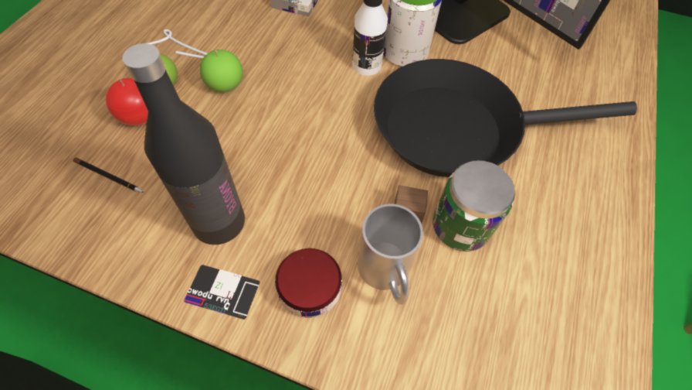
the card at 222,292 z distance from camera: 57.2cm
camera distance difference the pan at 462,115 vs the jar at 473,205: 21.5cm
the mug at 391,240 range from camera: 60.3cm
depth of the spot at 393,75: 73.0cm
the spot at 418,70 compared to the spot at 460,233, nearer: The spot at 460,233
